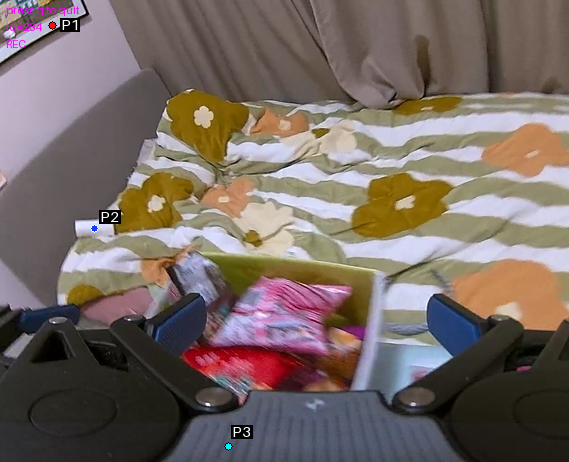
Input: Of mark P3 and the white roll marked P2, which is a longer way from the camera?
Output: the white roll marked P2
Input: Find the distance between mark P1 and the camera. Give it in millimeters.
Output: 996 millimetres
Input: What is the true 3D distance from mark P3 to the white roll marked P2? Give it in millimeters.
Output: 1105 millimetres
